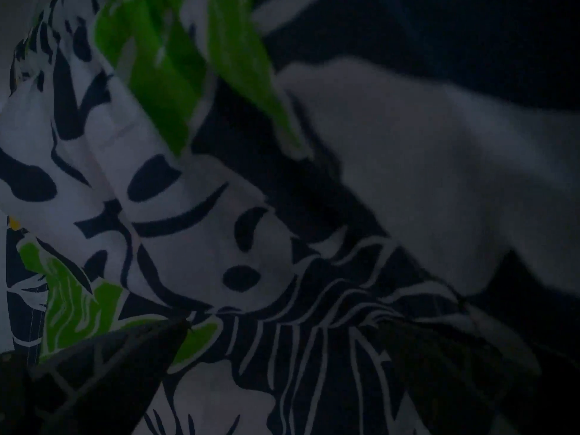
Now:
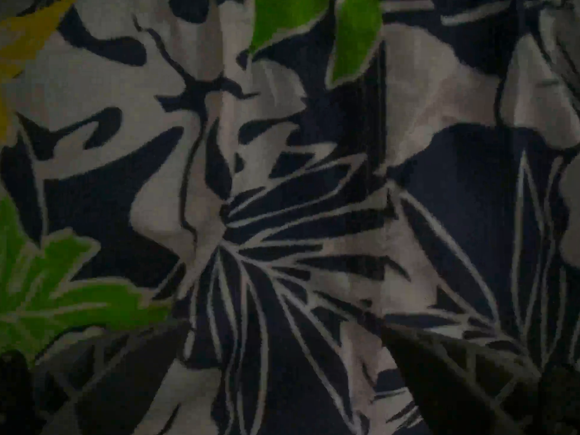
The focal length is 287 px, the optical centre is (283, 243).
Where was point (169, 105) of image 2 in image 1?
moved
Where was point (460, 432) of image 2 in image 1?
on the gripper
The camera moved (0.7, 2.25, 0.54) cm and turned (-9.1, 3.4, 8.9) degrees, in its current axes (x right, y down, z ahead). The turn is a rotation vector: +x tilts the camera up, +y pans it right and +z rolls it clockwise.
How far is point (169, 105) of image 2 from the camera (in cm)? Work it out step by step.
In image 1: it moved, so can't triangulate
Depth ≈ 10.9 cm
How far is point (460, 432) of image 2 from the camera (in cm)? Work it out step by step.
In image 1: it moves with the camera, so can't triangulate
Depth ≈ 6.4 cm
